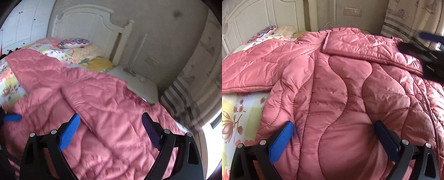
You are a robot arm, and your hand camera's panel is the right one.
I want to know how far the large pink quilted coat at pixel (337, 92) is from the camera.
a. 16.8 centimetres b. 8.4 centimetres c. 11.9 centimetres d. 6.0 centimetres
c

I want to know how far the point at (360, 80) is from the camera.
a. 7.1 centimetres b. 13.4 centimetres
b

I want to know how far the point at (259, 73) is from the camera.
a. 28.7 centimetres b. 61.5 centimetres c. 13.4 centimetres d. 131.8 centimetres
c

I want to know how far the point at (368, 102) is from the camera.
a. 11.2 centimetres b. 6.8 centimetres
a

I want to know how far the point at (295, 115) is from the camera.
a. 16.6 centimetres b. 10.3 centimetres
b

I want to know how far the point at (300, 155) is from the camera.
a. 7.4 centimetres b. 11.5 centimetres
a

